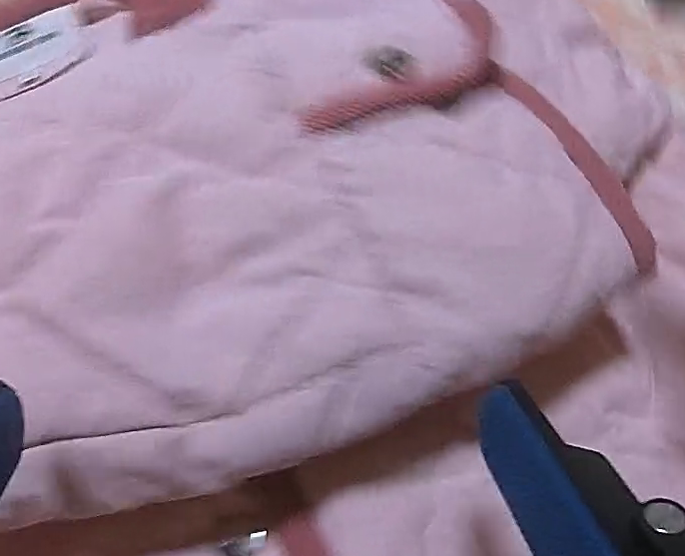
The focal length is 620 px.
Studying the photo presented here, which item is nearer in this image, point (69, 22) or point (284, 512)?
point (284, 512)

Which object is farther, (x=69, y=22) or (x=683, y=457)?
(x=69, y=22)

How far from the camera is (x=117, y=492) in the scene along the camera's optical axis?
0.475ft

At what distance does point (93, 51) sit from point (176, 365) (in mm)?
247

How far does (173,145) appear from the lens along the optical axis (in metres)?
0.184

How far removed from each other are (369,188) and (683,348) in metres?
0.124

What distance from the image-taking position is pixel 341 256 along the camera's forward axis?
0.578ft

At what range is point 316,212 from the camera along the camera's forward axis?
0.589 feet

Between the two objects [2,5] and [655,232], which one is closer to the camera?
[655,232]

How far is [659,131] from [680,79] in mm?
102

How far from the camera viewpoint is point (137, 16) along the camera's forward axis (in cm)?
31.2

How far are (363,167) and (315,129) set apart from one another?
0.020 m

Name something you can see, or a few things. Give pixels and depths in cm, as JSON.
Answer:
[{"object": "pink quilted jacket", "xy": [210, 231], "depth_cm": 17.1}]

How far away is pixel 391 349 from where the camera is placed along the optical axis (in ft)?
0.527

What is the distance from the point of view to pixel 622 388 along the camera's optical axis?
185mm

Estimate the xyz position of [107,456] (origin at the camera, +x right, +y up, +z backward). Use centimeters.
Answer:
(-5.7, -4.6, -14.1)

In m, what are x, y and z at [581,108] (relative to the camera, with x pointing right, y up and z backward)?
(0.101, 0.068, -0.236)

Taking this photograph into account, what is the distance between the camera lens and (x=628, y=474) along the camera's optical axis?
167mm
